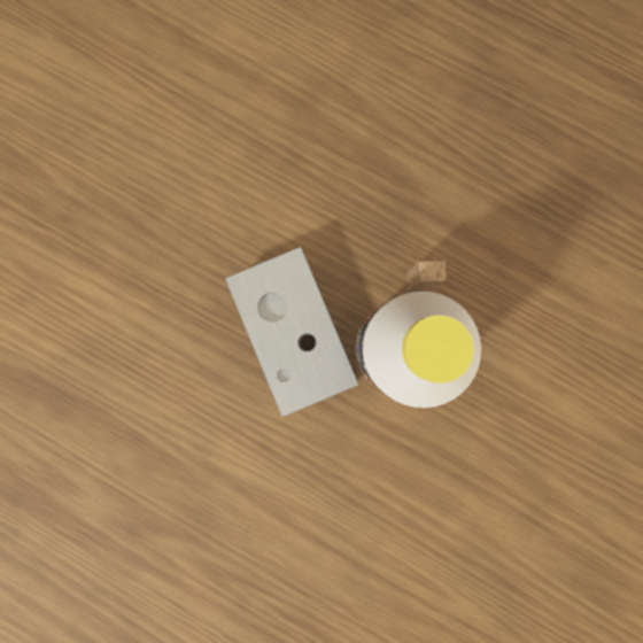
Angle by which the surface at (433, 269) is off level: 0°
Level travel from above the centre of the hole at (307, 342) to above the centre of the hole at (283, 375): 0.026 metres
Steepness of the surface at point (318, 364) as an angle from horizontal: 0°
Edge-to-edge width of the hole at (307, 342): 0.012 metres
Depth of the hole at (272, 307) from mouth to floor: 0.007 metres
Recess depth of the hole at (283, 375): 0.004 metres
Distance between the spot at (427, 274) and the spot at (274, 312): 0.101 metres
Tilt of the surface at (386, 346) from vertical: 31°
